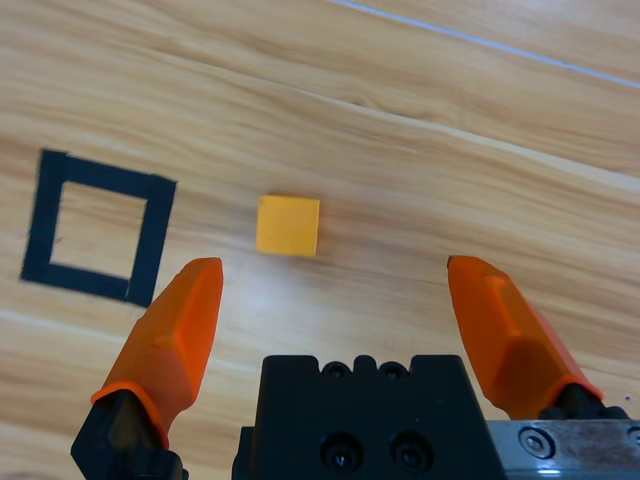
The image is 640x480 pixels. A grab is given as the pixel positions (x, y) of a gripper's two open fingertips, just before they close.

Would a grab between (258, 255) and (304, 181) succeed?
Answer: Yes

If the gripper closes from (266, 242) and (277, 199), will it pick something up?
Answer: No

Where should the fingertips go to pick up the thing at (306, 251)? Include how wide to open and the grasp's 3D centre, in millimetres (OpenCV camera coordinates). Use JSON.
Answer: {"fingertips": [[247, 219], [330, 227]], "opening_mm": 62, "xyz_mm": [-22, -18, 290]}

